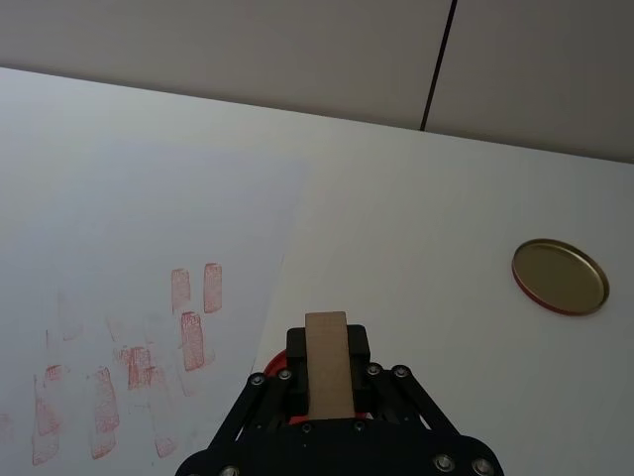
In the actual world, the point at (266, 29) is how far from the point at (238, 389)? Tell me briefly. Roughly 13.4 inches.
Which is nearer to the camera, would you say: the point at (238, 389) or the point at (179, 237)? Tell me briefly. The point at (238, 389) is nearer.
Estimate the camera's range to the point at (266, 29). Tell me briefly. It's about 15.5 inches away.
which of the point at (83, 268) and the point at (125, 115) does the camera see from farther away
Tell me briefly. The point at (125, 115) is further away.
What depth would a depth sensor at the camera report for the point at (542, 47)? Tell me briefly. The camera is 14.0 inches from the point at (542, 47).
Camera-to-point at (211, 191) range? Tell me briefly. I'd estimate 14.5 inches.
Using depth, how far is the point at (83, 268) from the point at (542, 47)? Tell me briefly. It comes to 17.7 inches.
Taking depth into account, what's the distance between the point at (211, 191) and the point at (125, 115)? Tell me briefly. About 6.1 inches apart.
